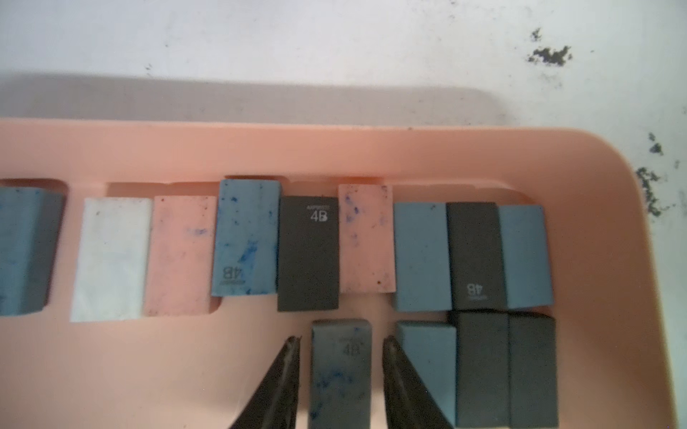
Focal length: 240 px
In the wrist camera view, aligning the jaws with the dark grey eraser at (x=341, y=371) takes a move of 0 millimetres to the left and 3 millimetres down.
